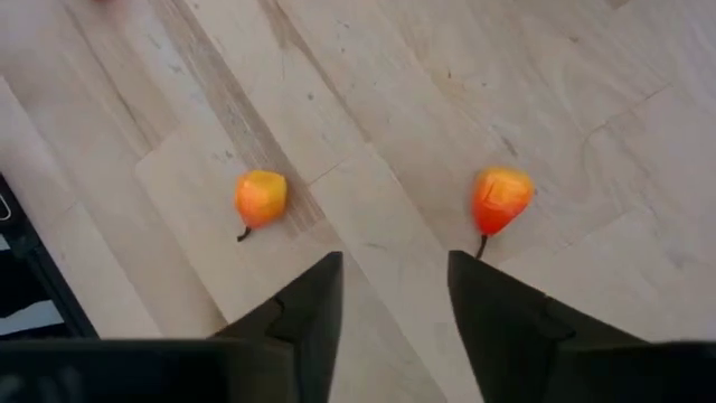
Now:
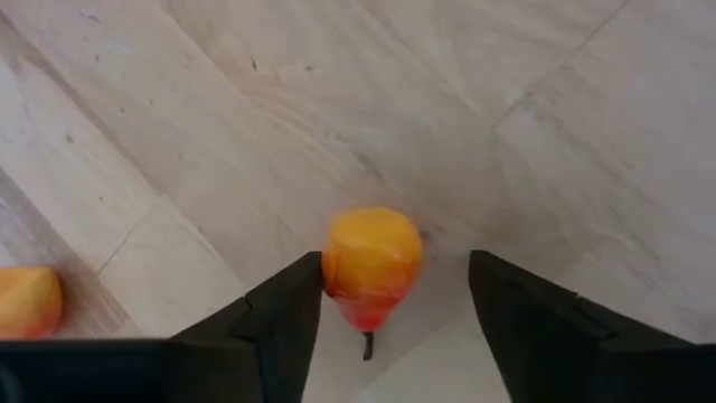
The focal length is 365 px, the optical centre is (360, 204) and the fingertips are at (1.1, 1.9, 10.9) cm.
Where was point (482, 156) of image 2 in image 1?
[576, 152]
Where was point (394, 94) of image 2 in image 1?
[532, 109]
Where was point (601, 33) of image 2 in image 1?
[654, 97]
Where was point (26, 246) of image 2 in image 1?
[259, 160]
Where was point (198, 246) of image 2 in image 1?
[387, 177]
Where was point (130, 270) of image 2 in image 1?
[334, 186]
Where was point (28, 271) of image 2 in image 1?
[280, 173]
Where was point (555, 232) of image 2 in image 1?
[608, 199]
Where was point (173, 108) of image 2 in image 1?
[390, 90]
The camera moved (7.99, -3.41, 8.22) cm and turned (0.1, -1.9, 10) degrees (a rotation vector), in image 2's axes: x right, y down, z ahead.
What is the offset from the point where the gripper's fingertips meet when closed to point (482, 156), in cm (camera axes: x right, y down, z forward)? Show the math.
In image 1: (576, 152)
Lens distortion: small
Without the rotation = (576, 152) rotated by (-0.1, 1.9, -10) degrees = (580, 113)
Shift in x = 580 − 482 = 98 px
Pixels from centre = 580 − 360 = 220 px
Depth = (focal length × move right − pixels from centre × move ahead) / shift = (365 × 7.99 − 220 × 8.22) / 98 = (2916.35 − 1808.4) / 98 = 1107.95 / 98 = 11.3 cm
Right of the camera = (x − centre x) × depth / focal length = (482 − 360) × 11.3 / 365 = 3.8 cm
Down from the camera = (y − centre y) × depth / focal length = (156 − 204) × 11.3 / 365 = -1.5 cm
From the fingertips = (right, down, depth) − fingertips = (3.8, -1.5, 11.3) − (1.1, 1.9, 10.9) = (2.7, -3.4, 0.4) cm
Would the fingertips close on that exact spot? no
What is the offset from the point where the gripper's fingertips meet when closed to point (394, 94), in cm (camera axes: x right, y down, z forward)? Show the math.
In image 1: (532, 109)
Lens distortion: small
Without the rotation = (532, 109) rotated by (-0.1, 1.9, -10) degrees = (527, 78)
Shift in x = 527 − 394 = 133 px
Pixels from centre = 527 − 360 = 167 px
Depth = (focal length × move right − pixels from centre × move ahead) / shift = (365 × 7.99 − 167 × 8.22) / 133 = (2916.35 − 1372.74) / 133 = 1543.61 / 133 = 11.6 cm
Right of the camera = (x − centre x) × depth / focal length = (394 − 360) × 11.6 / 365 = 1.1 cm
Down from the camera = (y − centre y) × depth / focal length = (94 − 204) × 11.6 / 365 = -3.5 cm
From the fingertips = (right, down, depth) − fingertips = (1.1, -3.5, 11.6) − (1.1, 1.9, 10.9) = (0.0, -5.4, 0.7) cm
Would the fingertips close on that exact spot? no
